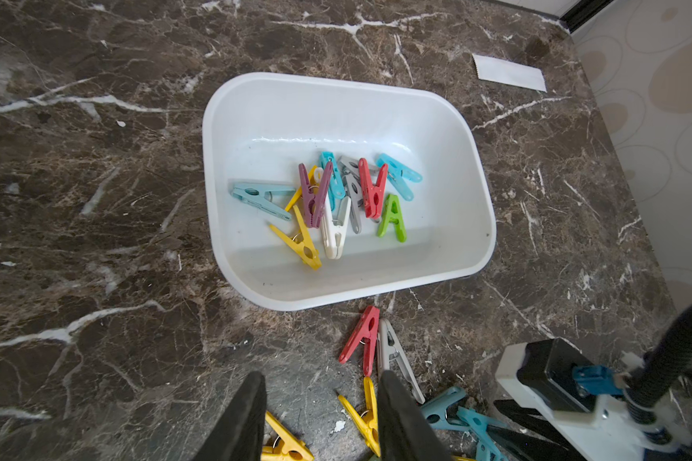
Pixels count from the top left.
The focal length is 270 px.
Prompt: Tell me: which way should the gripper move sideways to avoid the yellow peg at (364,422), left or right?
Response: left

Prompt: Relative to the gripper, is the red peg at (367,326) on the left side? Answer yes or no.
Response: No.

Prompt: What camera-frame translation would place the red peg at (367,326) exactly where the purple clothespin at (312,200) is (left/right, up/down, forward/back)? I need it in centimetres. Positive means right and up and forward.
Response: (-5.0, 10.6, -0.9)

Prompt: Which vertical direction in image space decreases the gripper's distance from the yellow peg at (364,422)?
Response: down

